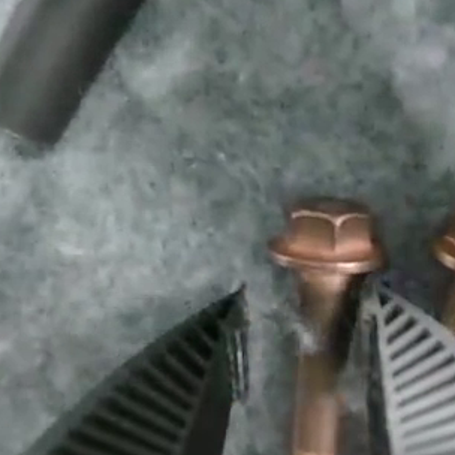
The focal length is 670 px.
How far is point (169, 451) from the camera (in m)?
0.092
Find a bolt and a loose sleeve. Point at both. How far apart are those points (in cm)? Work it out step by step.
Bolt: at (327, 247), depth: about 11.2 cm
Loose sleeve: at (54, 38), depth: about 11.7 cm
Difference in the image plane: about 5.9 cm
Depth difference = 11.7 - 11.2 = 0.5 cm
Distance = sqrt(difference in the image plane^2 + depth difference^2) = sqrt(5.9^2 + 0.5^2) = 5.9 cm
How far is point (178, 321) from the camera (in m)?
0.132
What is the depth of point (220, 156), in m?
0.127
